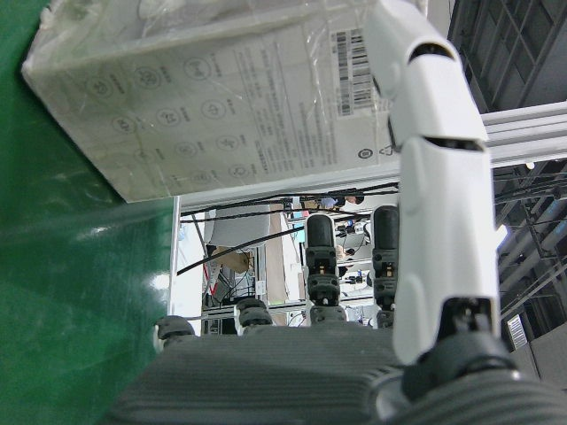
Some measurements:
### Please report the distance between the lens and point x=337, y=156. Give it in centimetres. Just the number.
20.8

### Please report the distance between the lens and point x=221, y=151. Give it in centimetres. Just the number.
20.1

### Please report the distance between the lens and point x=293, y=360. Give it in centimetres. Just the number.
9.3

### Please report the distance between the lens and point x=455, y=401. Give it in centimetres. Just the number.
6.9

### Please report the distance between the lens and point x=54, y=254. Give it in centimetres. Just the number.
16.7

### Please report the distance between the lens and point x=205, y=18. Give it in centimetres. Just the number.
15.1

